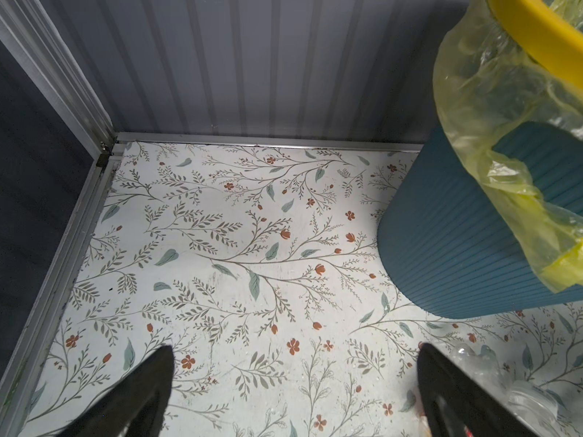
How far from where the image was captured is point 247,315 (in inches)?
12.85

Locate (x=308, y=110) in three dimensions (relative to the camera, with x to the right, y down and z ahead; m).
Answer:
(0.032, -0.194, 0.471)

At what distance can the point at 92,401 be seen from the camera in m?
0.27

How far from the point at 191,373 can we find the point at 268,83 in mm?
419

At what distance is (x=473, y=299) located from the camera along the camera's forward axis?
269 millimetres

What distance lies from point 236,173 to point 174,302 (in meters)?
0.22

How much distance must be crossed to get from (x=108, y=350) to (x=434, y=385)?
13.78 inches

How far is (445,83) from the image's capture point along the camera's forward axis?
0.16 meters

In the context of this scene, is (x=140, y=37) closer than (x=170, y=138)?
Yes

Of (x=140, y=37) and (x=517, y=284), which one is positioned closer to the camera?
(x=517, y=284)

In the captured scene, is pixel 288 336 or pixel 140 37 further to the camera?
pixel 140 37

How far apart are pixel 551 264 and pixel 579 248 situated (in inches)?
0.63

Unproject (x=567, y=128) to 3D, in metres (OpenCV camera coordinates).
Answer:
(0.123, -0.038, 0.107)

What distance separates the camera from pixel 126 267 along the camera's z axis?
34.0 cm

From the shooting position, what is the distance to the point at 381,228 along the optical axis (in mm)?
381

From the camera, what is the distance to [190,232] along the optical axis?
0.37m

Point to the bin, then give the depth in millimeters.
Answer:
(474, 246), 216 millimeters

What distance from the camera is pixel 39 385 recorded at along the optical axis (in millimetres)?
269
